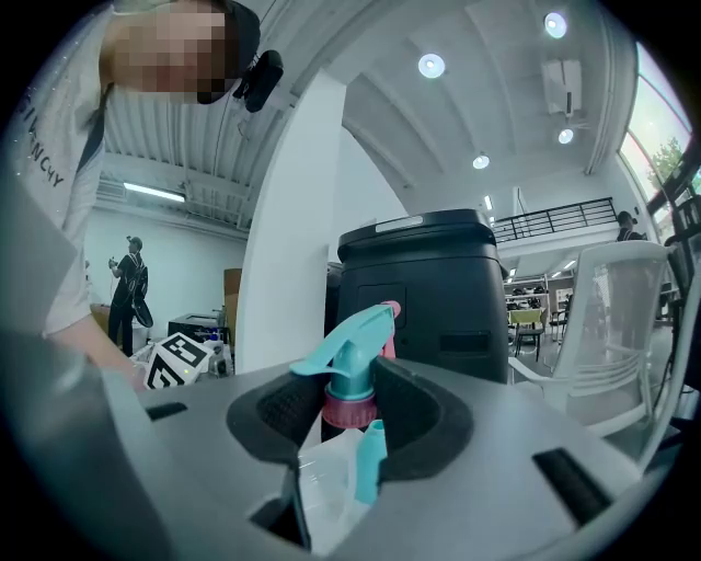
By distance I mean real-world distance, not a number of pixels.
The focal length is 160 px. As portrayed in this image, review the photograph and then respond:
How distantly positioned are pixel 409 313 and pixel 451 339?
0.12 m

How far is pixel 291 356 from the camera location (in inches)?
16.74

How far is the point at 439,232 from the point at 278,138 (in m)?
1.78

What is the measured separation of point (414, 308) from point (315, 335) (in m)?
0.30

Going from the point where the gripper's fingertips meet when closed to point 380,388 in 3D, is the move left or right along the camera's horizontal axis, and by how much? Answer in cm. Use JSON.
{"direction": "right", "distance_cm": 2.5}

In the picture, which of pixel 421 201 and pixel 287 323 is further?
pixel 421 201

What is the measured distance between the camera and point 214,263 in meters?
2.93

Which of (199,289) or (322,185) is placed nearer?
(322,185)

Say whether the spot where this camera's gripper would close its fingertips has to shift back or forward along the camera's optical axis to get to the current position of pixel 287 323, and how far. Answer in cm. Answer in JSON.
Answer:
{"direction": "forward", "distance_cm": 32.3}

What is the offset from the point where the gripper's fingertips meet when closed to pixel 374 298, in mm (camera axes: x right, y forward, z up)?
(78, 365, -4)

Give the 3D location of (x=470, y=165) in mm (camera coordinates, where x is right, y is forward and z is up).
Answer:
(3639, 3735, 3399)

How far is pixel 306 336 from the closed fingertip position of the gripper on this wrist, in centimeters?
39.8

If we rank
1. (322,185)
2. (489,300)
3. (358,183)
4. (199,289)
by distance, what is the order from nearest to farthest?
(489,300)
(322,185)
(358,183)
(199,289)

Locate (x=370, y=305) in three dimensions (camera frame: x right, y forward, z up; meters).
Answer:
(0.062, 0.473, -0.077)

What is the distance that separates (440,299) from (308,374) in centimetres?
38.8

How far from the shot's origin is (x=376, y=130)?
11.074ft

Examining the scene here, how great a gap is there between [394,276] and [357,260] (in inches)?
5.75

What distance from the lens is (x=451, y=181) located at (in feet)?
14.66

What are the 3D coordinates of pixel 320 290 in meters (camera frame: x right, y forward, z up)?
(-0.093, 0.518, -0.039)

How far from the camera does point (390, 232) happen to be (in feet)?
1.37

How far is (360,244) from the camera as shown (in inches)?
20.95

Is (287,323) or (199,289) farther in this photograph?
(199,289)

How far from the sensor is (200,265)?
2716mm

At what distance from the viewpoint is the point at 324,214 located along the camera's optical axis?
56.2cm

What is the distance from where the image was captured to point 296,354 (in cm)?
43.5

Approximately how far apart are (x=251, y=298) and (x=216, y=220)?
3.89 metres

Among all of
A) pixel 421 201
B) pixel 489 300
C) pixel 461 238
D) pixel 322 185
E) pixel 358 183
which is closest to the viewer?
pixel 489 300
